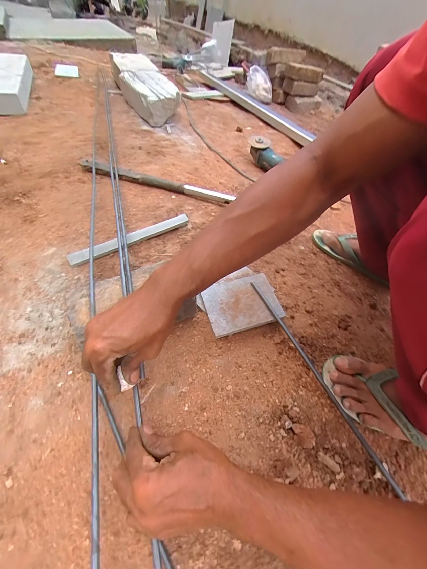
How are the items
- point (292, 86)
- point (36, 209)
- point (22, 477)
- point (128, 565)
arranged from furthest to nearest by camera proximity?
point (292, 86), point (36, 209), point (22, 477), point (128, 565)

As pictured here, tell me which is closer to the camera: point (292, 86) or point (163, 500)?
point (163, 500)

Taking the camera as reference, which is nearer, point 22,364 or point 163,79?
point 22,364

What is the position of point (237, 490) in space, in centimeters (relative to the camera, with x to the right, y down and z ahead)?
(2.3, 19.9, 23.0)

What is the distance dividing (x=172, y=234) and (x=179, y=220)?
0.041m

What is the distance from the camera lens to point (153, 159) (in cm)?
84.5

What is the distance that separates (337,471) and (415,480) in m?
0.112

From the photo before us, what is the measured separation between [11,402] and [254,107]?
5.435 feet

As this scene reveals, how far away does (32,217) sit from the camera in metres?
0.608

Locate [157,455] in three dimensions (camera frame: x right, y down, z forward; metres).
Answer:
(-0.064, 0.195, 0.271)

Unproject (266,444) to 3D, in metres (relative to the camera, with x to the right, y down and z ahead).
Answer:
(0.083, 0.248, 0.367)

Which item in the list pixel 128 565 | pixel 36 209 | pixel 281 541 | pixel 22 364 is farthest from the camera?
pixel 36 209

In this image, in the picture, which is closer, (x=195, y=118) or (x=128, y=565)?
(x=128, y=565)

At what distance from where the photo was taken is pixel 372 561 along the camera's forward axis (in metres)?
0.184

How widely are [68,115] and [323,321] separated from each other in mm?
1282

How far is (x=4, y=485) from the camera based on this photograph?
31.1 centimetres

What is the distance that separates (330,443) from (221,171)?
0.859 m

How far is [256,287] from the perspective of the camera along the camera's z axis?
519 mm

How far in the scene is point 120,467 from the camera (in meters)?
0.255

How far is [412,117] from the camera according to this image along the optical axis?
20.4 cm

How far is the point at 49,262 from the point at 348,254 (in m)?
0.733

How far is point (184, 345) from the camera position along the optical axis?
0.466m

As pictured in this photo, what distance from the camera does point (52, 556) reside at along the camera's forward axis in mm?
277
